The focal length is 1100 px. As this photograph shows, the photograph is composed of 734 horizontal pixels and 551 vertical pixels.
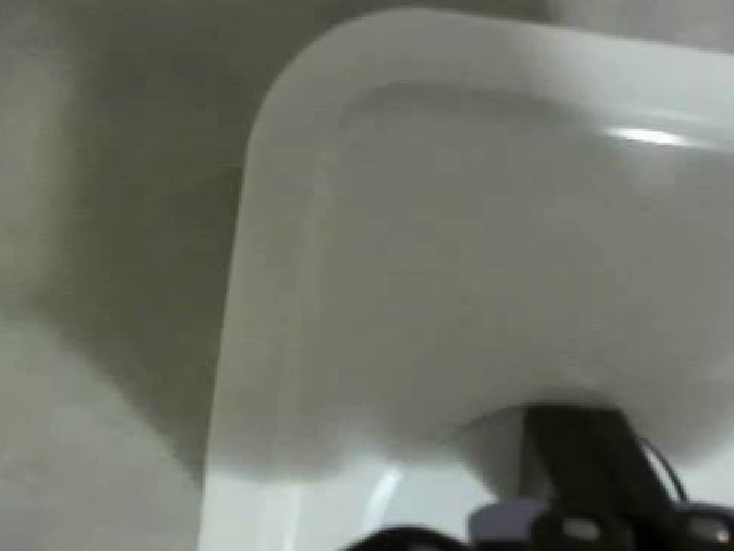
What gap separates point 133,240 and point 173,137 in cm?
3.2

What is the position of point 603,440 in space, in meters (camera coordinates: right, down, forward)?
(0.033, 0.023, 0.153)

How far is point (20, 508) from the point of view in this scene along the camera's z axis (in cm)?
33.6

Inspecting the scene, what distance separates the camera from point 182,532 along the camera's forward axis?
339mm

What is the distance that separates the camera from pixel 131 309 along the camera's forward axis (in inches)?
13.01

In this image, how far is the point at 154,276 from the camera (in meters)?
0.330

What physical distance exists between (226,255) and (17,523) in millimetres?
105

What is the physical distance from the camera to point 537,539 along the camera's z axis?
12.3 centimetres

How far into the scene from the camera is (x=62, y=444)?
0.334 m

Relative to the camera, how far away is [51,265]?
0.329m

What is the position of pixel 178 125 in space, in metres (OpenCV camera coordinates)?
(-0.055, -0.043, 0.325)

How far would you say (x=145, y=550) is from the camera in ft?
1.111

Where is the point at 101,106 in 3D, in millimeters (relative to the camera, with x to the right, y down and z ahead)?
(-76, -48, 324)

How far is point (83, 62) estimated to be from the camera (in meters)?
0.323
